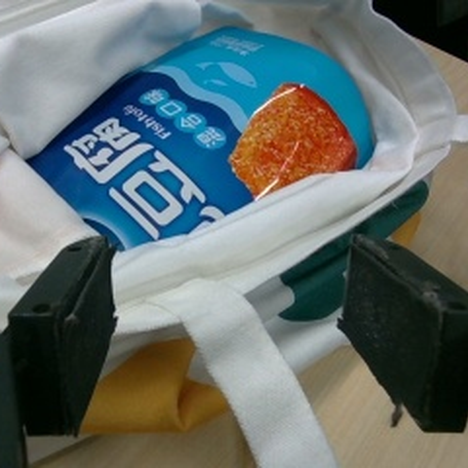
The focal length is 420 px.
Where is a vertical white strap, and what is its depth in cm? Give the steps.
Pixel: (250, 371)
Opposite edges: (226, 395), (283, 359)
Size in the image = √((283 - 226)² + (395 - 359)²) = 67 px
Actual size ≈ 2.2 cm
Distance from the camera = focal length × actual size / size in the image = 420 × 2.2 / 67 = 13.8 cm
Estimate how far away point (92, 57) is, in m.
0.236
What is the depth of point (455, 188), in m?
0.361
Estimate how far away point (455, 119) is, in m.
0.228
